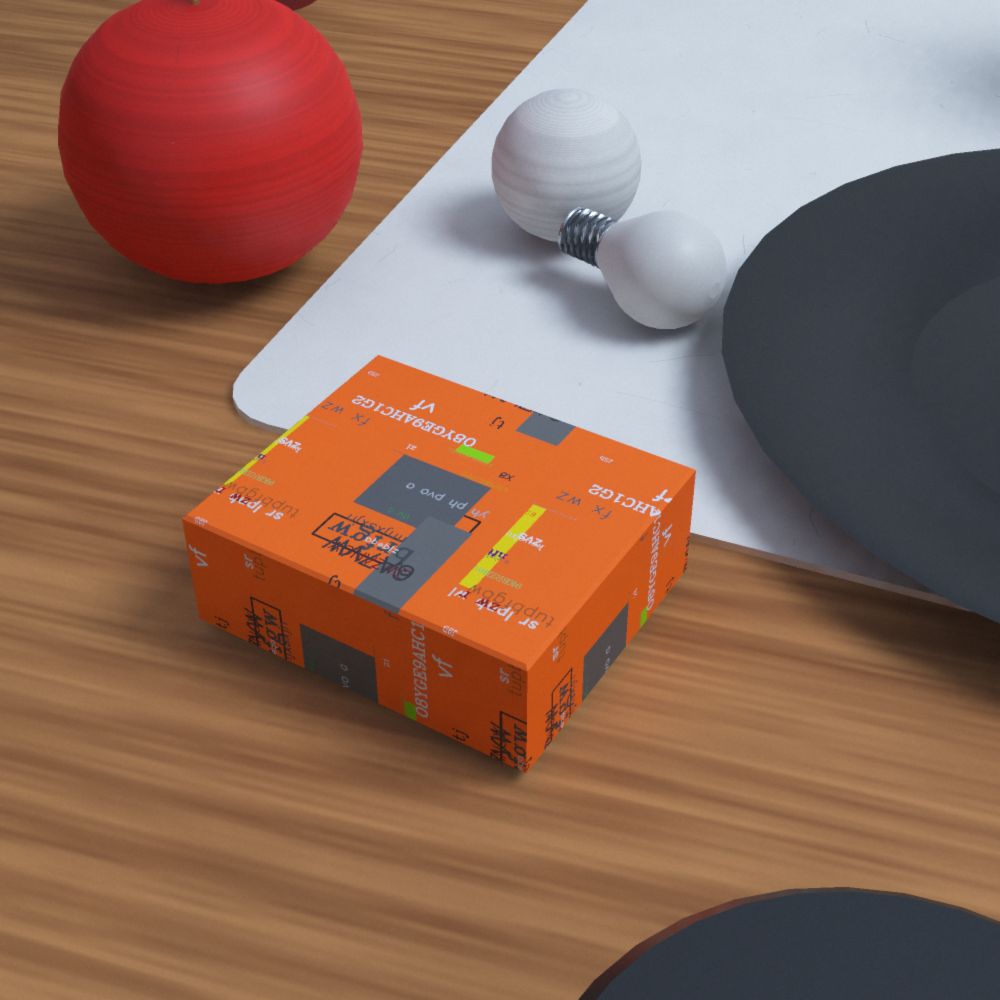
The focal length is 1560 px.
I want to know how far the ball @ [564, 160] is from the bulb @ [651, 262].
4.6 cm
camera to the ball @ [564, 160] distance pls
42.3 cm
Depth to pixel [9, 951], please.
27.2 cm
